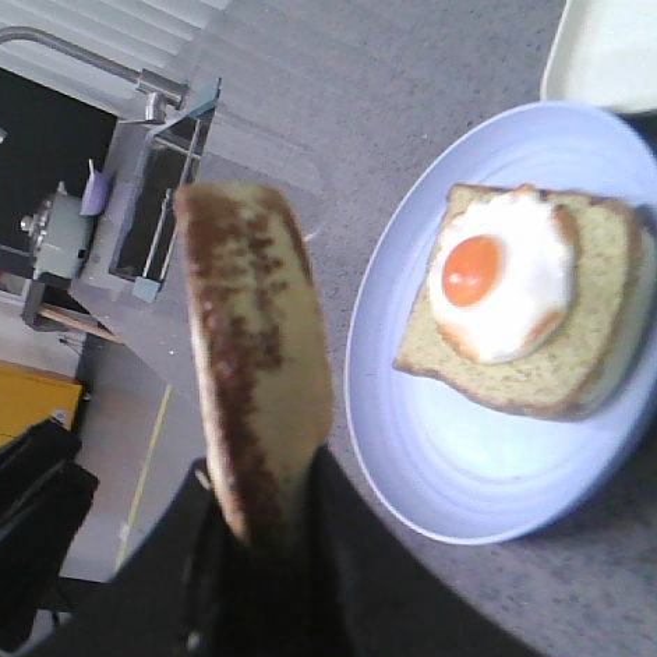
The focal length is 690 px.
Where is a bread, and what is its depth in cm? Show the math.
Pixel: (258, 327)
Opposite edges: (238, 184), (286, 556)
Size in pixels = sqrt((286 - 238)^2 + (556 - 184)^2) = 375 px
Real size: about 5.4 cm
Distance from the camera = focal length * real size / size in pixels = 690 * 5.4 / 375 = 9.9 cm
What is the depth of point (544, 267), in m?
0.302
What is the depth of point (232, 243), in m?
0.099
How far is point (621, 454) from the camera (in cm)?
26.1
